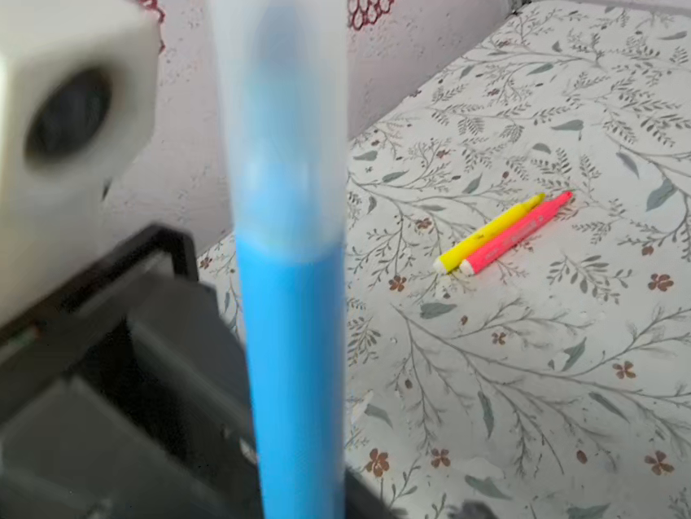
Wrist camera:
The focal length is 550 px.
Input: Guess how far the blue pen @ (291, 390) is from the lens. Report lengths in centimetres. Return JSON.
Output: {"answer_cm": 8}
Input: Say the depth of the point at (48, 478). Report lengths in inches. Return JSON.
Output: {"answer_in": 4}
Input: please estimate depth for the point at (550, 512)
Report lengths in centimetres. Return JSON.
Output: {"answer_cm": 37}
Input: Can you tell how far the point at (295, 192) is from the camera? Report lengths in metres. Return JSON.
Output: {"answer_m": 0.06}
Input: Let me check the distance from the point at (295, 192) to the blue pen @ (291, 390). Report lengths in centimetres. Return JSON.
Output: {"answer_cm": 3}
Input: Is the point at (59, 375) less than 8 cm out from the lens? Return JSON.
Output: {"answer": false}
